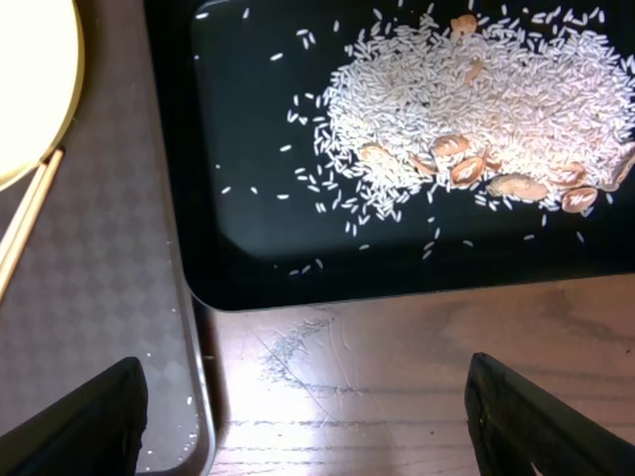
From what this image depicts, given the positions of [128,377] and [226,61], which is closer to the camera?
[128,377]

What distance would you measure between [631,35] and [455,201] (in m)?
0.125

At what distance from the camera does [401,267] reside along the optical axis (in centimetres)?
25.5

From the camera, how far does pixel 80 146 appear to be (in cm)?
26.0

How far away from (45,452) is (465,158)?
0.764ft

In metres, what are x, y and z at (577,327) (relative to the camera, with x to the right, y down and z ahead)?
(0.151, 0.052, 0.256)

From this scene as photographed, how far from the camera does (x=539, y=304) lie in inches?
10.08

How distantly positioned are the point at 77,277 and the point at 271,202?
0.447 feet

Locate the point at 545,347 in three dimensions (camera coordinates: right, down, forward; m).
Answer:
(0.134, 0.064, 0.258)

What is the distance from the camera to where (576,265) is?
237mm

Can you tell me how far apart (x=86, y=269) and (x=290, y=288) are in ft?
0.436

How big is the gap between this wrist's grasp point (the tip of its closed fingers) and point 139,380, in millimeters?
35

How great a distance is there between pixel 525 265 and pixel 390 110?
0.380ft

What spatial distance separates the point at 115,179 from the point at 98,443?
0.214 meters

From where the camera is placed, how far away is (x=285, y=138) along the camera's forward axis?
0.824 feet

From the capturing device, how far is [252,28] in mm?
246

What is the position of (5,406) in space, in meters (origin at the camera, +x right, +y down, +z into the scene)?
(-0.214, 0.116, 0.282)

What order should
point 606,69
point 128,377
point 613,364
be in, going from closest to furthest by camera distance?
point 128,377 < point 606,69 < point 613,364

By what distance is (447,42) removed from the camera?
23.9 centimetres

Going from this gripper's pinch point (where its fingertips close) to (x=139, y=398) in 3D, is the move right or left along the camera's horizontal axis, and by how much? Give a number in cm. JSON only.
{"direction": "left", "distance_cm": 3.5}

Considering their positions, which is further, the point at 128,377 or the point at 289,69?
the point at 289,69

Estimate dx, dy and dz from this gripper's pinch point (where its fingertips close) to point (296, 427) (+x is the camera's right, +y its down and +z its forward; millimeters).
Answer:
(-9, 87, 179)

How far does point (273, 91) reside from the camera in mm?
249

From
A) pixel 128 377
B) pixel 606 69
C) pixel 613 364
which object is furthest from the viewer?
pixel 613 364

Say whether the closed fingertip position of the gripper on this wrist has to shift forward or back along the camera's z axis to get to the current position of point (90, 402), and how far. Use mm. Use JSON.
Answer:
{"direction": "back", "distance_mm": 21}

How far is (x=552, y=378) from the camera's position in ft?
0.854

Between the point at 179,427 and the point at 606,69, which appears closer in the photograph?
the point at 606,69
